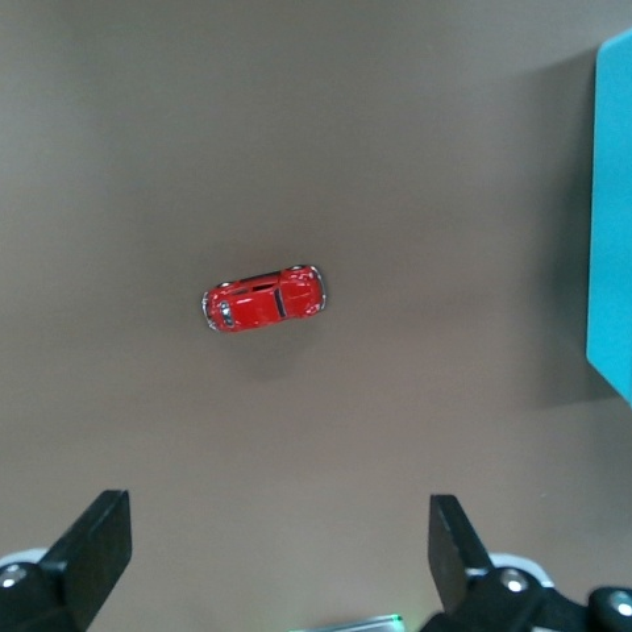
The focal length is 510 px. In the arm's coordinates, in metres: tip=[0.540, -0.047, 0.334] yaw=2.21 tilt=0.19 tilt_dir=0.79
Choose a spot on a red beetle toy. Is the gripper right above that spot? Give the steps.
Red beetle toy: at (263, 299)
Spot straight below the gripper: (291, 283)
Error right in the picture: about -0.025 m
Error up in the picture: about -0.013 m
Picture right, in the arm's axes = (cos(yaw), sin(yaw)) = (cos(2.21), sin(2.21)) = (-0.597, 0.803)
Picture up, in the arm's axes = (-sin(yaw), cos(yaw)) = (-0.803, -0.597)
Move = error right * picture right + error up * picture up = -0.025 * (-0.597, 0.803) + (-0.013) * (-0.803, -0.597) = (0.025, -0.012) m
Goal = tip + move = (0.540, -0.047) + (0.025, -0.012) = (0.565, -0.059) m
Distance to move = sqrt(0.025^2 + (-0.012)^2) = 0.028 m
Lined up (within 0.02 m)? 0.028 >= 0.02, so no
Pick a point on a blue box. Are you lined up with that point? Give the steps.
Blue box: at (626, 223)
Spot straight below the gripper: (291, 283)
Error right in the picture: about 0.271 m
Error up in the picture: about 0.055 m
Picture right, in the arm's axes = (cos(yaw), sin(yaw)) = (cos(2.21), sin(2.21)) = (-0.597, 0.803)
Picture up, in the arm's axes = (-sin(yaw), cos(yaw)) = (-0.803, -0.597)
Move = error right * picture right + error up * picture up = 0.271 * (-0.597, 0.803) + 0.055 * (-0.803, -0.597) = (-0.206, 0.185) m
Goal = tip + move = (0.540, -0.047) + (-0.206, 0.185) = (0.334, 0.138) m
Distance to move = sqrt((-0.206)^2 + 0.185^2) = 0.277 m
Lined up (within 0.02 m)? 0.277 >= 0.02, so no
